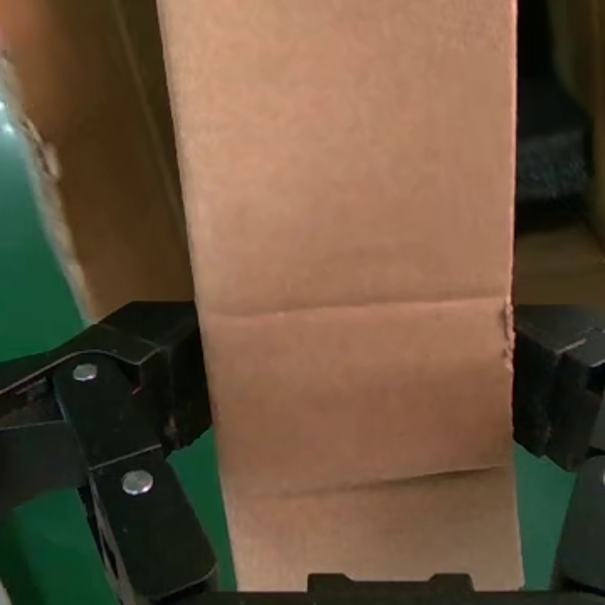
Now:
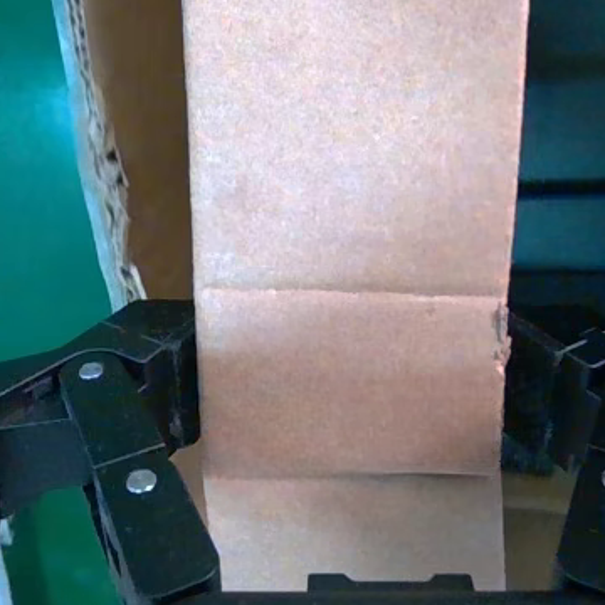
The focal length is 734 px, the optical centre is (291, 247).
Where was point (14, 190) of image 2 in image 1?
out of view
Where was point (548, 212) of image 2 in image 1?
hidden
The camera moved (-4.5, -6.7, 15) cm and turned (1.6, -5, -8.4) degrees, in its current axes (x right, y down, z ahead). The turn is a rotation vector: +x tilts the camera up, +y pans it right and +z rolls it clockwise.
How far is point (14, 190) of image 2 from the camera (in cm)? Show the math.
Match in image 1: out of view, so can't triangulate
Estimated depth ≈ 127.3 cm
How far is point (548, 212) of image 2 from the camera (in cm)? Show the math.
Match in image 1: hidden, so can't triangulate
Estimated depth ≈ 37.6 cm
